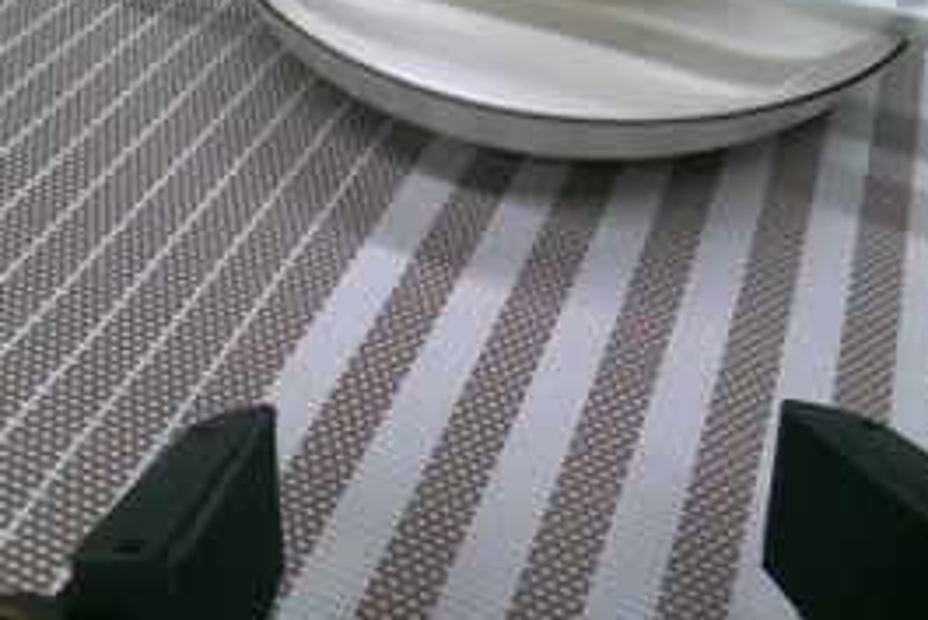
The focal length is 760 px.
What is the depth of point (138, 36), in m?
0.202
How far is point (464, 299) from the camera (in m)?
0.160
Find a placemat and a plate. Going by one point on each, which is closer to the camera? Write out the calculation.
Placemat: pixel (509, 383), depth: about 14.9 cm
Plate: pixel (562, 75), depth: about 19.2 cm
Compare the depths: 14.9 < 19.2
Closer: placemat
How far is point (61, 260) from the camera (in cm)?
15.9
